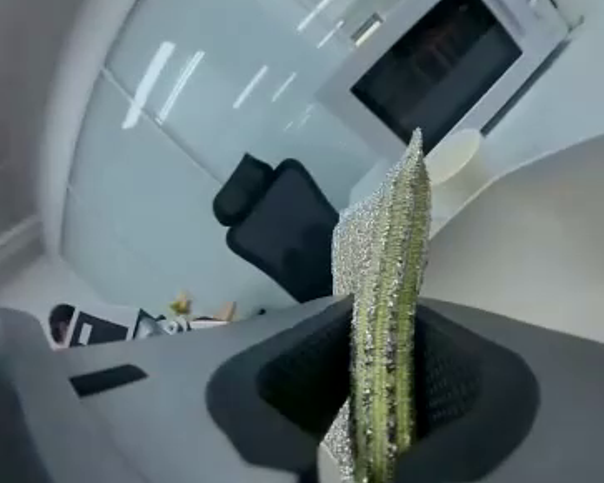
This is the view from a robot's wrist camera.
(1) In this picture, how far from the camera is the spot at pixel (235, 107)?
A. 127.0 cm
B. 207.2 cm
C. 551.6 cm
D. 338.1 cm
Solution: A.
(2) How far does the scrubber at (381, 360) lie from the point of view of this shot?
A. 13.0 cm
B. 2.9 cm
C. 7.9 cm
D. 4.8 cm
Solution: C.
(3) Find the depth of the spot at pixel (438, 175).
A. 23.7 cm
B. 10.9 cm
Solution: A.
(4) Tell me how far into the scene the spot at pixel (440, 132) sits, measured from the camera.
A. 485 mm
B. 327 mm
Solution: B.
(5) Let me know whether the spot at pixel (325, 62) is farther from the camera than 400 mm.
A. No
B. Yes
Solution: B.
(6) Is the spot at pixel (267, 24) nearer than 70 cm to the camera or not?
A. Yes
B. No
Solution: B.
